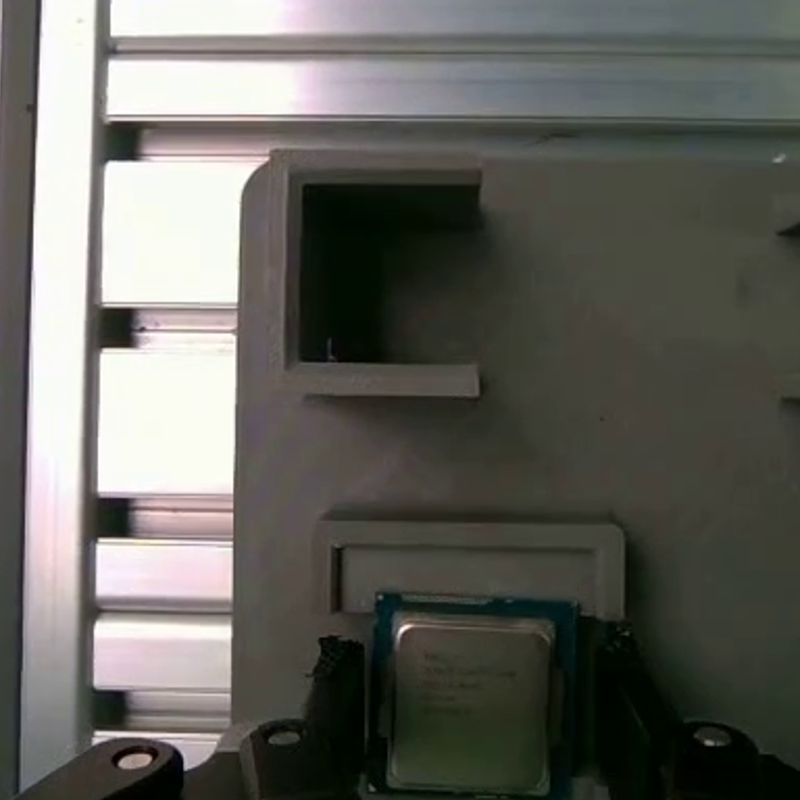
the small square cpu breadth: 3.5 cm
